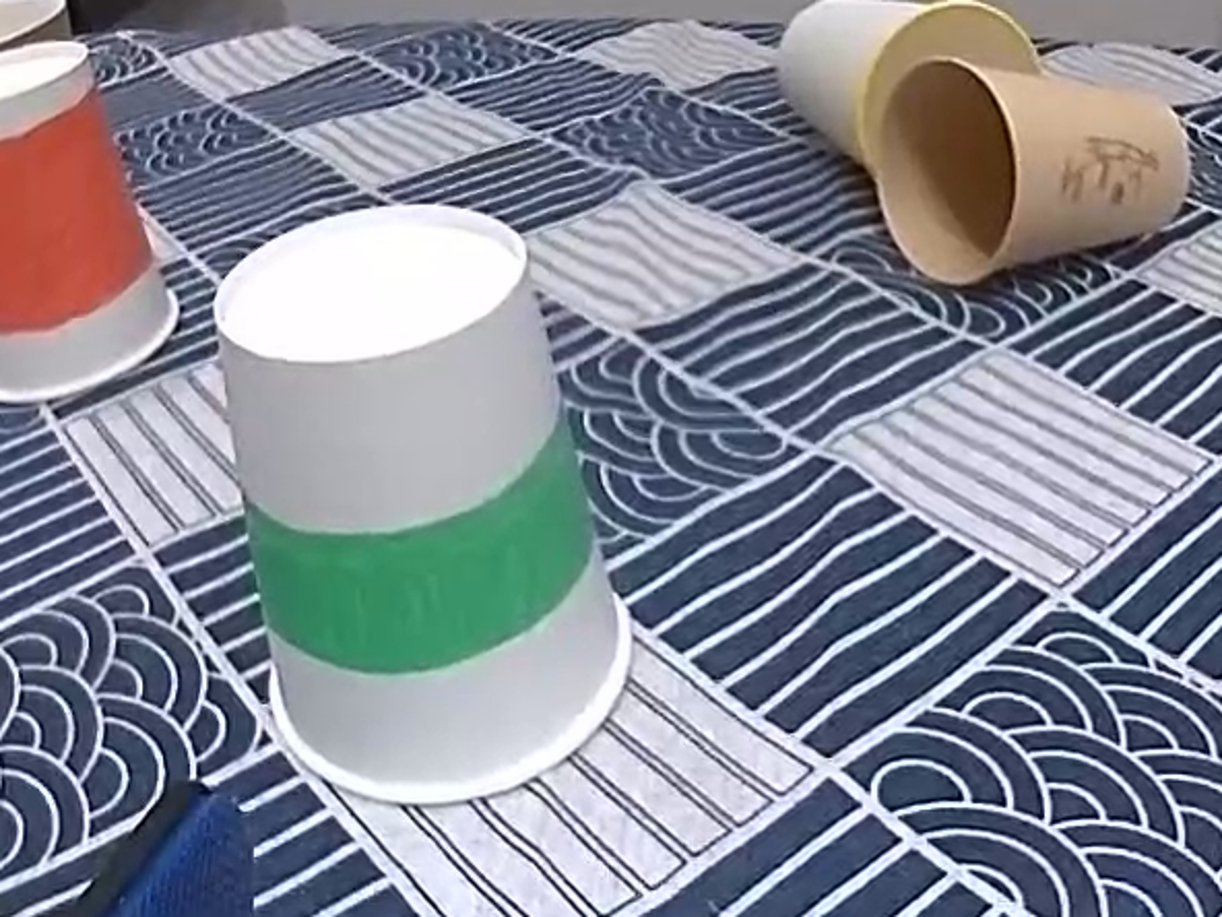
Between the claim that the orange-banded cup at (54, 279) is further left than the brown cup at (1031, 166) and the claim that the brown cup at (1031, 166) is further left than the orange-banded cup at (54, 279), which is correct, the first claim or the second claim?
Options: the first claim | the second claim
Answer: the first claim
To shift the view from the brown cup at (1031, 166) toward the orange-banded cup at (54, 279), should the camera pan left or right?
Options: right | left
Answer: left
